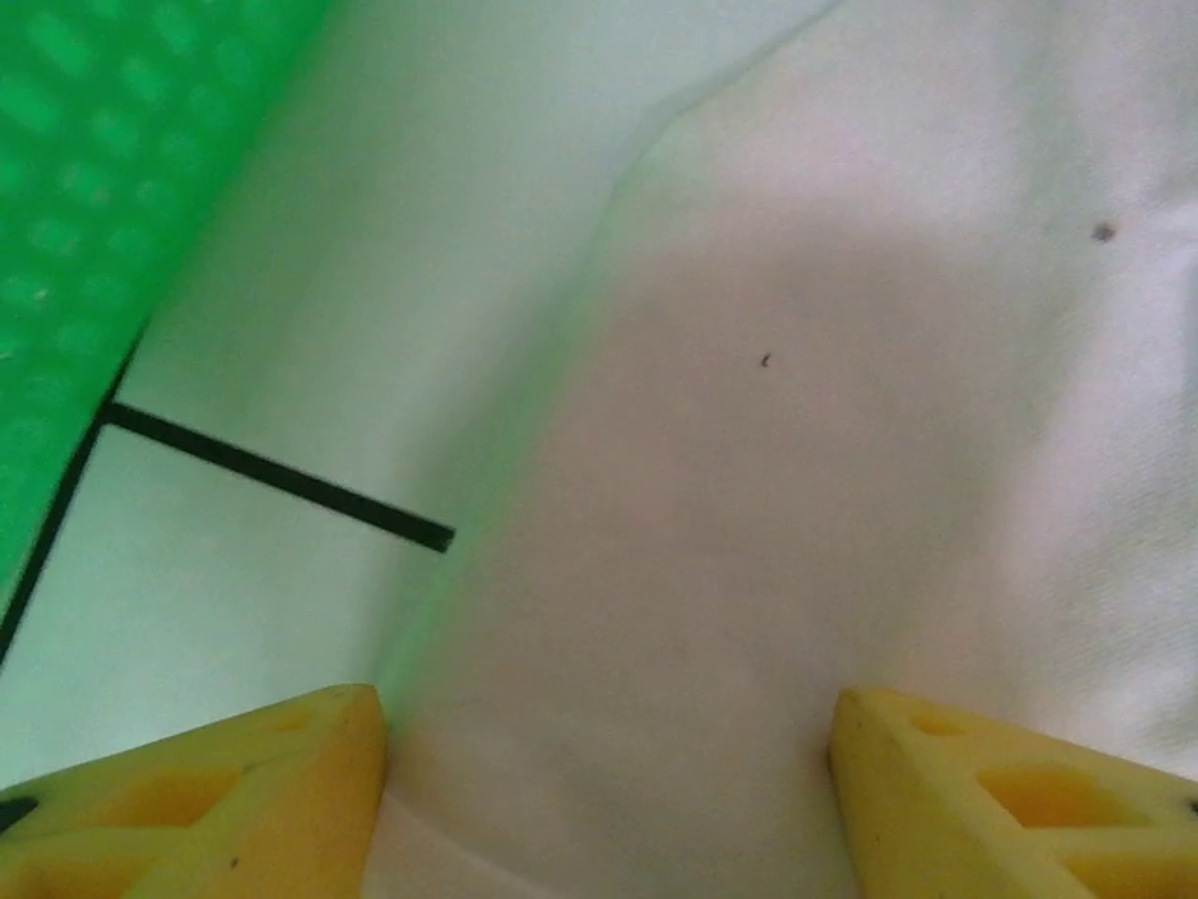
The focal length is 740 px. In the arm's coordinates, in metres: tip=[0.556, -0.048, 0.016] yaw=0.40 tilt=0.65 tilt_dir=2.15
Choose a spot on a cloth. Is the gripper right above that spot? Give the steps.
Cloth: pixel (871, 435)
Where the gripper would land: (612, 715)
Gap right in the image: about 0.036 m
Gap up in the image: about 0.038 m
Image right, in the arm's axes = (cos(yaw), sin(yaw)) = (cos(0.40), sin(0.40)) = (0.921, 0.389)
Image up, in the arm's axes = (-sin(yaw), cos(yaw)) = (-0.389, 0.921)
Move = gap right * image right + gap up * image up = 0.036 * (0.921, 0.389) + 0.038 * (-0.389, 0.921) = (0.018, 0.049) m
Goal = tip + move = (0.556, -0.048) + (0.018, 0.049) = (0.574, 0.001) m
Distance to move = sqrt(0.018^2 + 0.049^2) = 0.052 m
Lined up (within 0.02 m)? 0.052 >= 0.02, so no
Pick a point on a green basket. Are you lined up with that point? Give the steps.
Green basket: pixel (94, 210)
Where the gripper would land: (612, 715)
Gap right in the image: about -0.067 m
Gap up in the image: about 0.067 m
Image right, in the arm's axes = (cos(yaw), sin(yaw)) = (cos(0.40), sin(0.40)) = (0.921, 0.389)
Image up, in the arm's axes = (-sin(yaw), cos(yaw)) = (-0.389, 0.921)
Move = gap right * image right + gap up * image up = -0.067 * (0.921, 0.389) + 0.067 * (-0.389, 0.921) = (-0.088, 0.036) m
Goal = tip + move = (0.556, -0.048) + (-0.088, 0.036) = (0.468, -0.012) m
Distance to move = sqrt((-0.088)^2 + 0.036^2) = 0.095 m
Lined up (within 0.02 m)? 0.095 >= 0.02, so no
